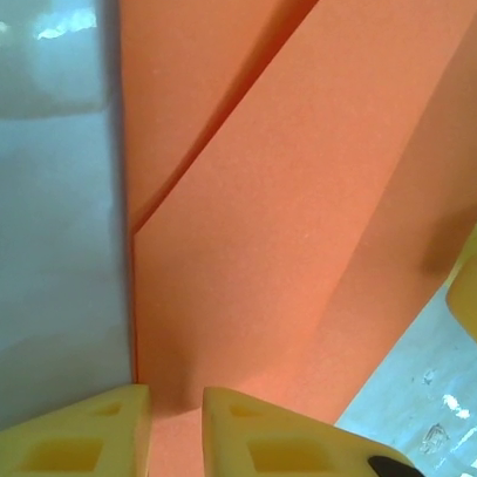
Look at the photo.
Point to any paper.
(298, 189)
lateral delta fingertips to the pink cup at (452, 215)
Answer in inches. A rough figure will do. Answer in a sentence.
I can't see the pink cup here.
